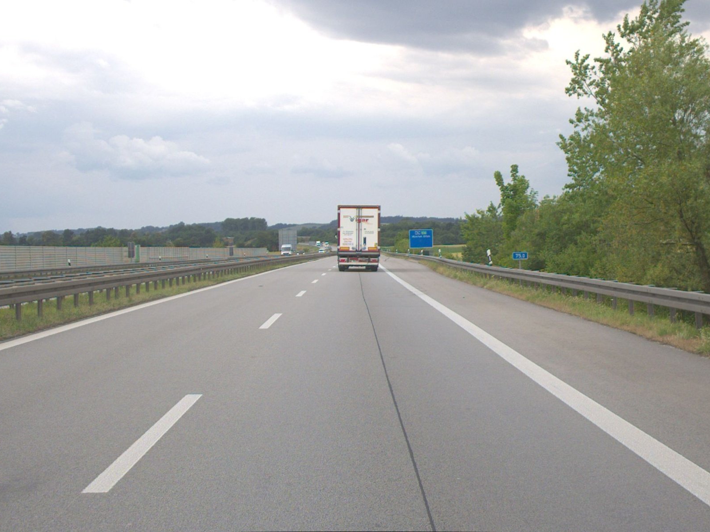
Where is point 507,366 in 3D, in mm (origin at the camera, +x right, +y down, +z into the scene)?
(1882, 1235, 18806)

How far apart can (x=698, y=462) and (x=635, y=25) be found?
1565 inches

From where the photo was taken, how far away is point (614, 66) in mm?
49696

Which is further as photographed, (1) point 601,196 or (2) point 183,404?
(1) point 601,196

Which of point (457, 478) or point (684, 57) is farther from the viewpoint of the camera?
point (684, 57)

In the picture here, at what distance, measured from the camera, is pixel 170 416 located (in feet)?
43.6

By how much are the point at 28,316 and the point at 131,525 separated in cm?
2156

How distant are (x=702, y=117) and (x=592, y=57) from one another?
36.3 ft

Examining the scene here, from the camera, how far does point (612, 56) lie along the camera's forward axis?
48554mm

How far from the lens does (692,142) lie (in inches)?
1478

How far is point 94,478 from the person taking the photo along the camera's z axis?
9.80m

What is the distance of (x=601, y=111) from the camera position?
1882 inches

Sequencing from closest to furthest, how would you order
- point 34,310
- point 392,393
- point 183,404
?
point 183,404
point 392,393
point 34,310

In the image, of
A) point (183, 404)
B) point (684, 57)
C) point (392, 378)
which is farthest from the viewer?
point (684, 57)

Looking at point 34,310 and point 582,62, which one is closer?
point 34,310

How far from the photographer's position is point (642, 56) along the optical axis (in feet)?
158

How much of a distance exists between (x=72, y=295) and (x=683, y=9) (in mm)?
24168

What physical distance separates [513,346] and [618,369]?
4013mm

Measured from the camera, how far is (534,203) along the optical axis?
7465 centimetres

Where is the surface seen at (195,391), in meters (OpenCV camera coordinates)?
(-1.61, 1.26, 15.37)

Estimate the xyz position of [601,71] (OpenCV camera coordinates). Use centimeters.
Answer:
(807, -632, 4975)

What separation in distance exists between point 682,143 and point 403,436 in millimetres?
27622

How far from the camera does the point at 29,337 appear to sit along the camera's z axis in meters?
23.9
